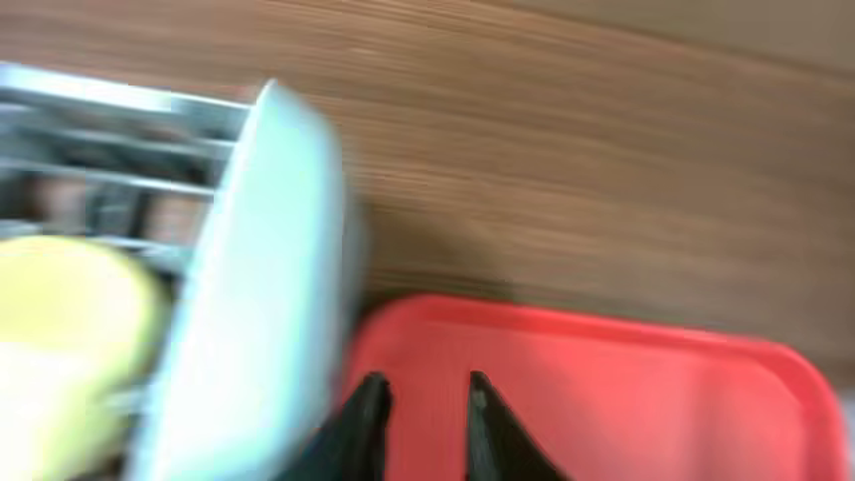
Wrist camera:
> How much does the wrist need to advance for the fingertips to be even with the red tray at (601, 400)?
roughly 12.1 cm
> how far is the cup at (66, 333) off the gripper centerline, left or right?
11.5 cm to the left
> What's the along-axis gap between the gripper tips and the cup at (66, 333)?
roughly 3.9 cm
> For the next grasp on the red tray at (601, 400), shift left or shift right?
right
